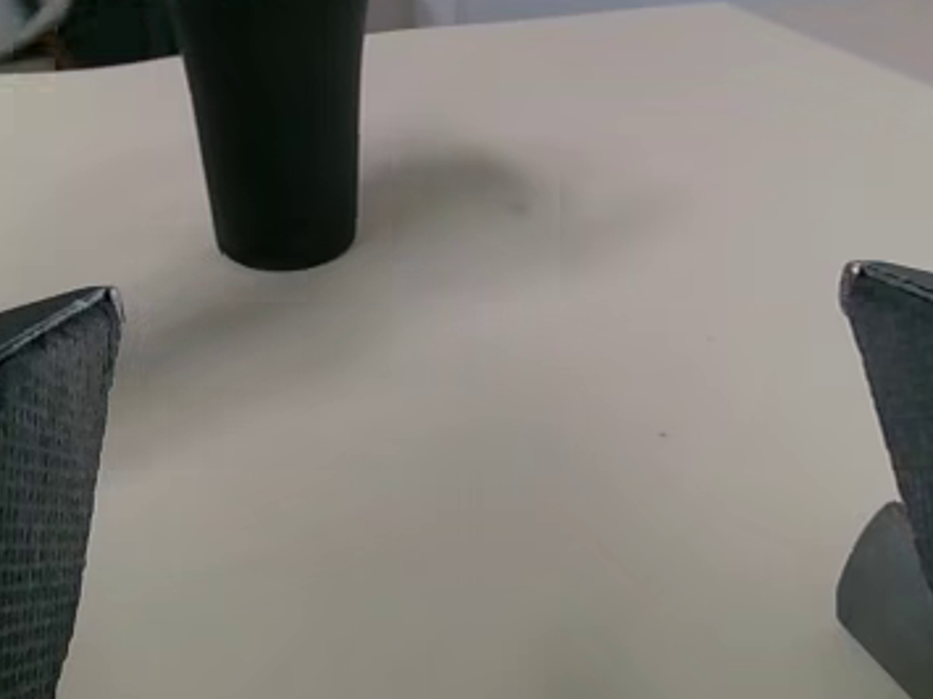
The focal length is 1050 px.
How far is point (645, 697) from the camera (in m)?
0.218
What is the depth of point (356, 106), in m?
0.383
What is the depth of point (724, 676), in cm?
22.2
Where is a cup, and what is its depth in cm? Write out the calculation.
Position in the image: (272, 106)
Opposite edges: (193, 107), (358, 107)
Apparent size = 358 - 193 = 165 px
Real size ≈ 5.8 cm
Distance from the camera = focal length · real size / apparent size = 1050 · 5.8 / 165 = 36.9 cm
